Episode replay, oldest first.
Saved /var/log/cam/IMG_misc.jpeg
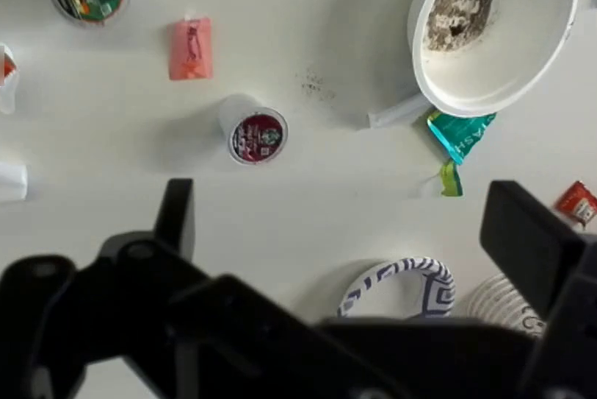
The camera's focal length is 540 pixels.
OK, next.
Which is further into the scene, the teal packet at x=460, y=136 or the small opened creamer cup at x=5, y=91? teal packet
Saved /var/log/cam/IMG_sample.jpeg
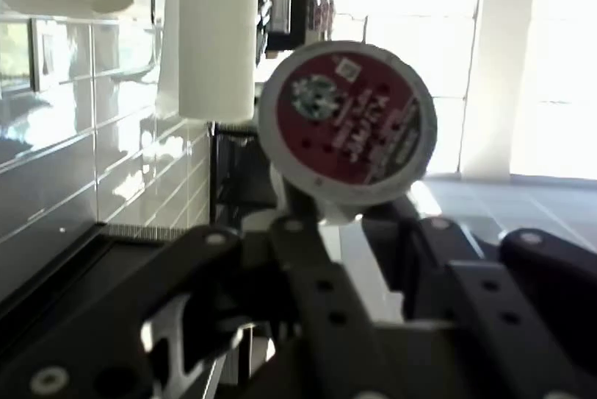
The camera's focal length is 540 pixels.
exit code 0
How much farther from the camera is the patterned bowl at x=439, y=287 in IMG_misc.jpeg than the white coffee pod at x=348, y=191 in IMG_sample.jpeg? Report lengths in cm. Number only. 46.2
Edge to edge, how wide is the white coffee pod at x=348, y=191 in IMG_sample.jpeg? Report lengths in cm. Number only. 4.5
